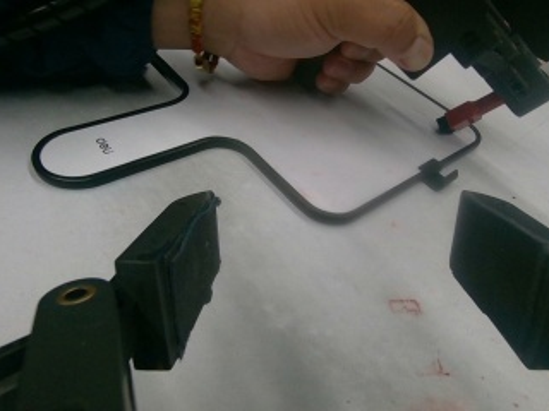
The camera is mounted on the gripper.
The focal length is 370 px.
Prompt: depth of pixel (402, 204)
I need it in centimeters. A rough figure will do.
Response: It's roughly 20 centimeters from the lens.

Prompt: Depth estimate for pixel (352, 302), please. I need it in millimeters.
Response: 154 millimeters.

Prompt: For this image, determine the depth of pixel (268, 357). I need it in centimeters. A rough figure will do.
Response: Close to 14 centimeters.

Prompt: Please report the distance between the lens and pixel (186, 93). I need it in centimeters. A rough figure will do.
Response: It's roughly 23 centimeters from the lens.

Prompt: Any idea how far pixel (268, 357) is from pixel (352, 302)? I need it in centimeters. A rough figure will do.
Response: roughly 4 centimeters

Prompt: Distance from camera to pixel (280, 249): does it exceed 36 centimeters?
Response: no

